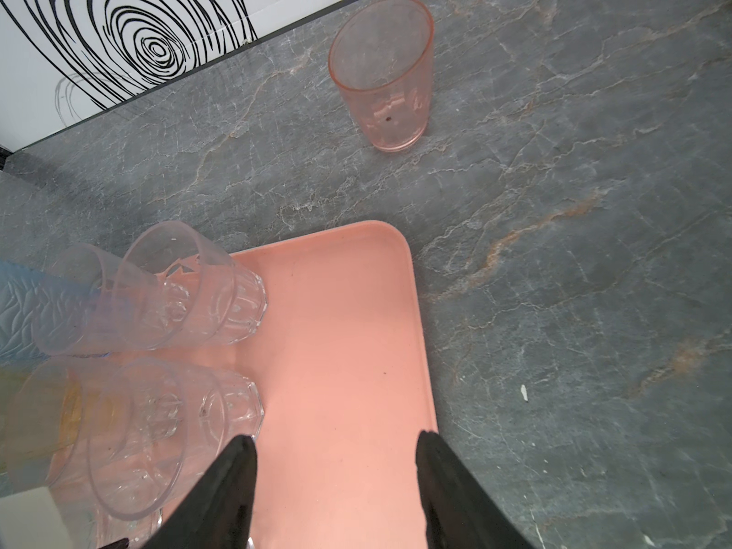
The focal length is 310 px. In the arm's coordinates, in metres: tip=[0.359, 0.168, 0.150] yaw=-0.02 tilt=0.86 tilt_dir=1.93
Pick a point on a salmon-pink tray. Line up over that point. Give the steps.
Salmon-pink tray: pixel (333, 357)
Going straight down, the gripper lands at: (408, 407)
Gap right in the picture ≈ -0.057 m
Gap up in the picture ≈ 0.034 m
Picture right, in the arm's axes = (cos(yaw), sin(yaw)) = (cos(-0.02), sin(-0.02)) = (1.000, -0.020)
Picture up, in the arm's axes = (-sin(yaw), cos(yaw)) = (0.020, 1.000)
Move = gap right * picture right + gap up * picture up = -0.057 * (1.000, -0.020) + 0.034 * (0.020, 1.000) = (-0.056, 0.035) m
Target = tip + move = (0.359, 0.168) + (-0.056, 0.035) = (0.303, 0.203) m
Length of the move = sqrt((-0.056)^2 + 0.035^2) = 0.066 m
Lined up already (within 0.02 m)? 0.066 >= 0.02, so no
